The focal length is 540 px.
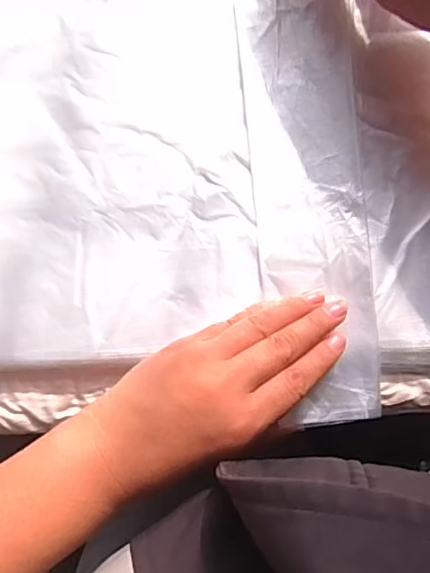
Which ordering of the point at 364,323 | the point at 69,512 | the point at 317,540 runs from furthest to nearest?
1. the point at 364,323
2. the point at 69,512
3. the point at 317,540

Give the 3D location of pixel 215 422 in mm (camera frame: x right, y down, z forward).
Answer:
(1, 64, 252)

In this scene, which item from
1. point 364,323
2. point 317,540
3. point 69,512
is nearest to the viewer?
point 317,540

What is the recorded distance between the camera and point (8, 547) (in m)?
0.24

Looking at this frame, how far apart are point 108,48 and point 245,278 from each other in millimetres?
153

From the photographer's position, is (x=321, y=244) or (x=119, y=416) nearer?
(x=119, y=416)

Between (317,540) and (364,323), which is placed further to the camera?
(364,323)

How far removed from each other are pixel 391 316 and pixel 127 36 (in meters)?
0.22

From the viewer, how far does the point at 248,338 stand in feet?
0.89

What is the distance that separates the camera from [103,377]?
31.1 centimetres

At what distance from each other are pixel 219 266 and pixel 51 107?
0.13 m

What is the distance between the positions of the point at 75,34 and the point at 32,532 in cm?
26.4

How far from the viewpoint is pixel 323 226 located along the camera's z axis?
30.5cm

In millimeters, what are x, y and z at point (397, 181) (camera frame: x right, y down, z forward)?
(107, -61, 308)

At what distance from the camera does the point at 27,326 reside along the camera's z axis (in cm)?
31.0

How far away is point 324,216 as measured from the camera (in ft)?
1.00

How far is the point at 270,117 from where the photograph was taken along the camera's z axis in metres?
0.31

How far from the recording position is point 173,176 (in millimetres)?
312

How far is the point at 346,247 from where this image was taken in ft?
1.00

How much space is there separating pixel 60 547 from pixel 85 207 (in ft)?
0.58

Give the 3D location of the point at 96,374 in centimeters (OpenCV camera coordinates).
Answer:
(-6.6, 5.0, 31.1)

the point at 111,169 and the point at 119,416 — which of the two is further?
the point at 111,169

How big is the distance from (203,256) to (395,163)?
4.89 inches
